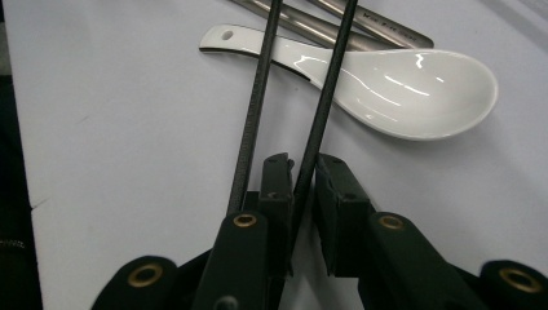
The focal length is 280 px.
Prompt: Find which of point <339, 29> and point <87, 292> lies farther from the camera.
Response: point <339, 29>

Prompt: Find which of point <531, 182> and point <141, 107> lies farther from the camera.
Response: point <141, 107>

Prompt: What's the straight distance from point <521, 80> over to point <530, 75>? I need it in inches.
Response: 0.2

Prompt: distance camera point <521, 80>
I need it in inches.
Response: 4.9

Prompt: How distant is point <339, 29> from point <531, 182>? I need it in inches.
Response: 4.1

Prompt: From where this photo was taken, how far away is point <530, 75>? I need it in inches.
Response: 4.9

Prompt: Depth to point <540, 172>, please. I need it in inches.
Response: 4.2

